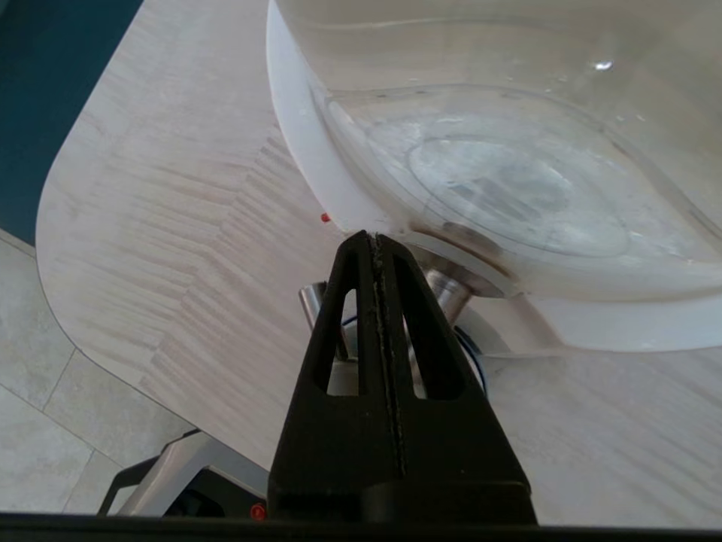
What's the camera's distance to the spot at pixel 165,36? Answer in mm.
roughly 443 mm
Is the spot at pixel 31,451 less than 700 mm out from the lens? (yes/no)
no
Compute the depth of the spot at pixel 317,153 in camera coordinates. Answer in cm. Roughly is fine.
roughly 14 cm
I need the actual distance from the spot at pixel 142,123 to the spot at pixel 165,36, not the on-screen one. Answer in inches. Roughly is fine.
roughly 3 in
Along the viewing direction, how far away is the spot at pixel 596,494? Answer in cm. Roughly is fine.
roughly 34 cm
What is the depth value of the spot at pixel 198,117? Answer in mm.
roughly 423 mm
